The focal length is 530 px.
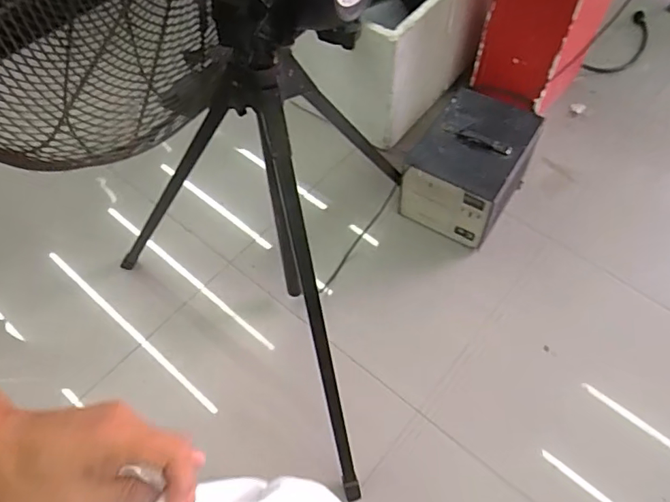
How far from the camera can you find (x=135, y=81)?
0.786 metres

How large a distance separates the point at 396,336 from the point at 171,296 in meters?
0.587

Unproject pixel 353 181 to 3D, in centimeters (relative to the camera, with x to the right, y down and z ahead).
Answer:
(5.2, -20.2, 153.3)

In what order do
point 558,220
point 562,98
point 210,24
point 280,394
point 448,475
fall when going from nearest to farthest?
1. point 210,24
2. point 448,475
3. point 280,394
4. point 558,220
5. point 562,98

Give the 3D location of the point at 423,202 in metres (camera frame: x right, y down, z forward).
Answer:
(0.231, -0.127, 1.384)

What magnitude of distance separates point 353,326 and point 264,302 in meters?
0.243

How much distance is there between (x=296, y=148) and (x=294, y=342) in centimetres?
56.4

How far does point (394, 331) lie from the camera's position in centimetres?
137.9

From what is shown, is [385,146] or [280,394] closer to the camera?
[280,394]

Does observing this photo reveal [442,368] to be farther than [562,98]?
No

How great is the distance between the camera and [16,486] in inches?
12.10

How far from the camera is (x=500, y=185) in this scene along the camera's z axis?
49.78 inches

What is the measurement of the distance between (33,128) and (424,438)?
97.6cm

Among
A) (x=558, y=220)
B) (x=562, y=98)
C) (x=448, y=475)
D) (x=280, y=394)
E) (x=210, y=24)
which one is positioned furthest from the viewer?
(x=562, y=98)

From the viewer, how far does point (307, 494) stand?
39.8cm

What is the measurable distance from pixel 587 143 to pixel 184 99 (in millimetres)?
1424

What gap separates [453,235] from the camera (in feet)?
4.616

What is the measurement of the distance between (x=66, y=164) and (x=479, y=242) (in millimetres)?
1035

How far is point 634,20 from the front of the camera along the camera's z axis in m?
2.131

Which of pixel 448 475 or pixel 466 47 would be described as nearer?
pixel 448 475

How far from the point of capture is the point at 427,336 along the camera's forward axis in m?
1.353

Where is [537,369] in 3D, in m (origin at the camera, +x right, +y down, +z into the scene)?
(0.483, 0.281, 1.262)

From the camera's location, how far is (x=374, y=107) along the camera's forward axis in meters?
1.468
